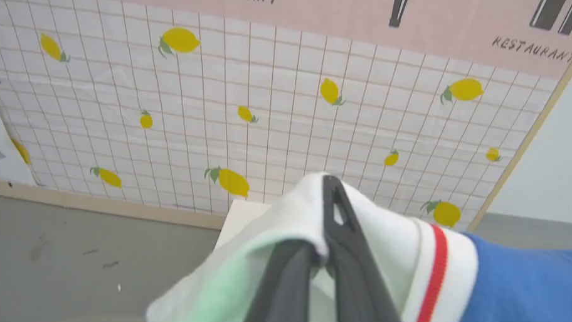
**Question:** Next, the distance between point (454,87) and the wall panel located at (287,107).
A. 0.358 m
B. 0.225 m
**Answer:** A

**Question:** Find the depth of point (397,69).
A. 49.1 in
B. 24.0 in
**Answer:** B

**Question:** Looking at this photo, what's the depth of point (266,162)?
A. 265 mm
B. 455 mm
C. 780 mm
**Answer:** C

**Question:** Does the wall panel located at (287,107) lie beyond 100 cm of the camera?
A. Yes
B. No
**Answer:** B

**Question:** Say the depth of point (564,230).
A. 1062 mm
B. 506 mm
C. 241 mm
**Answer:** A

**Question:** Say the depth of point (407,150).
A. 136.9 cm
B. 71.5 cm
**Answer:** B

